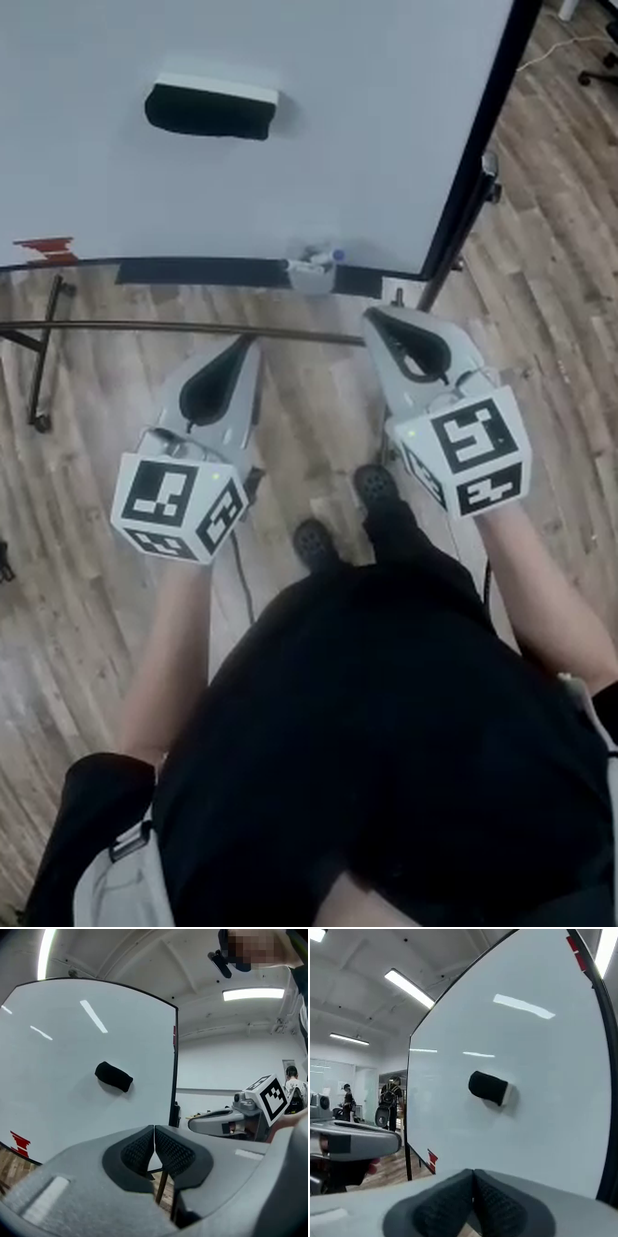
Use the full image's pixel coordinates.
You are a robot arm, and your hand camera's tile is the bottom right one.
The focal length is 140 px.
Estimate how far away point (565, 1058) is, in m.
0.22
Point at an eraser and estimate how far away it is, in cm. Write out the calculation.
Location: (487, 1086)
Edge pixels: (484, 1099), (494, 1076)
Apparent size = sqrt((494 - 484)^2 + (1099 - 1076)^2) = 25 px
Actual size ≈ 5.8 cm
Distance = focal length * actual size / apparent size = 140 * 5.8 / 25 = 32.5 cm
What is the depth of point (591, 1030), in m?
0.18
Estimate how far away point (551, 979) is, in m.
0.22
